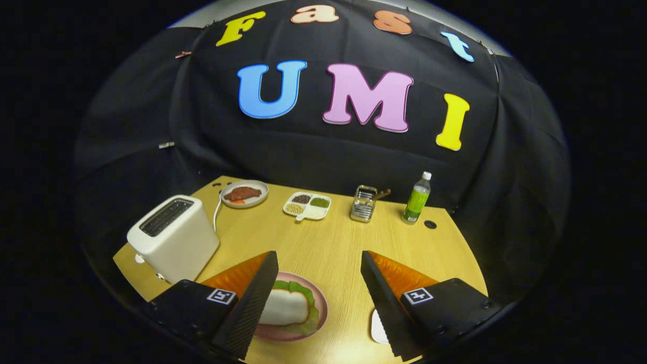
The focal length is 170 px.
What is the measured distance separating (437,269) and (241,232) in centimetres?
56.5

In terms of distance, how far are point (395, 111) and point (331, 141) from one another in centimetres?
29.5

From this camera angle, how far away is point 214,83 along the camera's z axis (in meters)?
0.590

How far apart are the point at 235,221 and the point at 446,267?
25.85 inches

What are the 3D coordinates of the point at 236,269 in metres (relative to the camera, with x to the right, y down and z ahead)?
(-0.065, 0.074, 0.101)

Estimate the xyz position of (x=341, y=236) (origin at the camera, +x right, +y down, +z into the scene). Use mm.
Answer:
(52, 178, 473)

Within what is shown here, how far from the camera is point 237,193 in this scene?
605 mm

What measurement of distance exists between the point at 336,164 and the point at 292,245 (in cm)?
42.5

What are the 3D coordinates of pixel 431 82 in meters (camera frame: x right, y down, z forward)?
(0.442, -0.478, 0.484)

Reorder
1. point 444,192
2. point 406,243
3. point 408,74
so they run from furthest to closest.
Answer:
point 444,192 > point 408,74 > point 406,243

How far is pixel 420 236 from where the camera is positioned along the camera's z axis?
47.0 cm

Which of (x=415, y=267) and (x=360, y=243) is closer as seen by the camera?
(x=415, y=267)

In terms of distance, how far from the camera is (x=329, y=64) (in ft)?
1.711

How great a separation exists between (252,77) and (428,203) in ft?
3.481

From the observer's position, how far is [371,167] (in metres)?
0.701

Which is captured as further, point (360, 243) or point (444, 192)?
point (444, 192)

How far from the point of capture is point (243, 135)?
712 mm

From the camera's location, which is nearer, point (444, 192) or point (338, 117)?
point (338, 117)

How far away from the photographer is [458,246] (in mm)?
410

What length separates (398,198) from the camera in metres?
0.746

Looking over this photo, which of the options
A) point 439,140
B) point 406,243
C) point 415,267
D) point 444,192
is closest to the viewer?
point 415,267

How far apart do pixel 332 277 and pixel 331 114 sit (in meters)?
0.617

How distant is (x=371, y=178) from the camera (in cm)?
72.3
